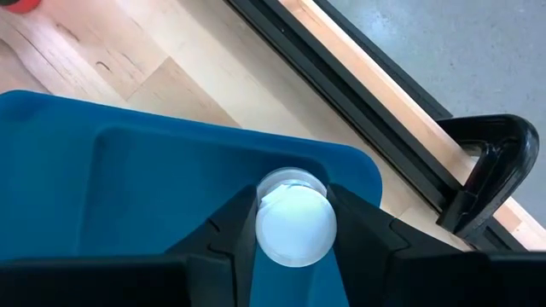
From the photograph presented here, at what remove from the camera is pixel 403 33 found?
1.017 metres

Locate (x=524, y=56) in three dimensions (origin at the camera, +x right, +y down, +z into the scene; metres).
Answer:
(0.928, -0.346, 1.008)

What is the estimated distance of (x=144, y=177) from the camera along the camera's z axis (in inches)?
7.57

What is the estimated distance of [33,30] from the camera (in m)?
0.190

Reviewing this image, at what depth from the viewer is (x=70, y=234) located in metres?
0.188

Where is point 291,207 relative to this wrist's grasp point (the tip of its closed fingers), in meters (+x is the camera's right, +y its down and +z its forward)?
(-0.004, 0.000, -0.019)

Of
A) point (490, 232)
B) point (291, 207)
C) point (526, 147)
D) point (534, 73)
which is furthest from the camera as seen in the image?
point (534, 73)

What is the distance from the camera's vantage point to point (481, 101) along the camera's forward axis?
3.329 ft

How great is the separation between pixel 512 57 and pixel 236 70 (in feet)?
4.129

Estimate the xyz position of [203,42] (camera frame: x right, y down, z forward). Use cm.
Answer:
(-4.6, -7.4, 18.8)

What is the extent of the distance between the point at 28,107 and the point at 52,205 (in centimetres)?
6.4

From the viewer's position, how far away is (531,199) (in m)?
1.020

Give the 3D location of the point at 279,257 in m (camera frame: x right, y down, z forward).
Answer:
(0.003, 0.035, 0.090)

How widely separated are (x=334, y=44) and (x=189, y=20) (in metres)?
0.099

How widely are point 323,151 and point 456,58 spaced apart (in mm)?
1157

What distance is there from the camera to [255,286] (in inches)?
7.56

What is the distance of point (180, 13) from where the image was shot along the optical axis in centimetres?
18.8

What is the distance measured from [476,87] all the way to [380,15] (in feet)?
1.448

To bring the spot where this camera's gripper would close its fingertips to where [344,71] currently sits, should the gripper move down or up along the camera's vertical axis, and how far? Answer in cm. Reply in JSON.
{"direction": "up", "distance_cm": 6.7}

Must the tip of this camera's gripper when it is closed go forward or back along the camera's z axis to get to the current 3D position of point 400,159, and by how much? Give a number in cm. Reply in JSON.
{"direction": "forward", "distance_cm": 6.2}

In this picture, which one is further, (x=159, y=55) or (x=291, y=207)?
(x=159, y=55)

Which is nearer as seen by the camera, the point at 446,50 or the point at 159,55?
the point at 159,55

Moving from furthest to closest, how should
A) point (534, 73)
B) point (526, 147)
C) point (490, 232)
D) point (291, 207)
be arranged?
1. point (534, 73)
2. point (490, 232)
3. point (526, 147)
4. point (291, 207)

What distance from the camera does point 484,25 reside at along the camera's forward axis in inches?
39.73

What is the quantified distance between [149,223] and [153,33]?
0.131m

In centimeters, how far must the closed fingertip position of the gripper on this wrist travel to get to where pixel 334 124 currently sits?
9.2

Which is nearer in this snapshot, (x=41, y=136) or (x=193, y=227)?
(x=41, y=136)
